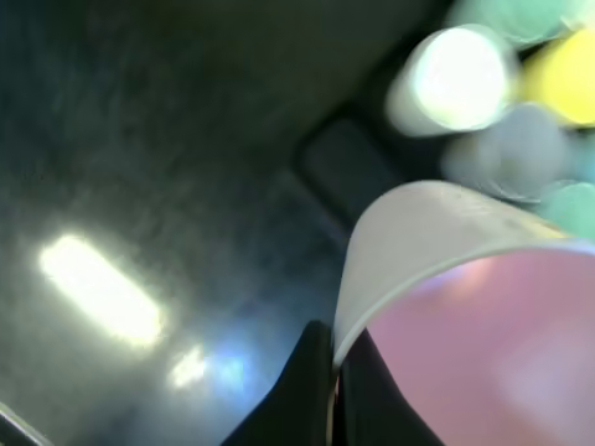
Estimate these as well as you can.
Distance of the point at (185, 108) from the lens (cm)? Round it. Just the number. 34
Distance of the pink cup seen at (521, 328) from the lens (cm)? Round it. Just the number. 13
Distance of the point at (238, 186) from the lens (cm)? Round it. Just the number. 34
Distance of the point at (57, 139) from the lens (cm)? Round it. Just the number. 32
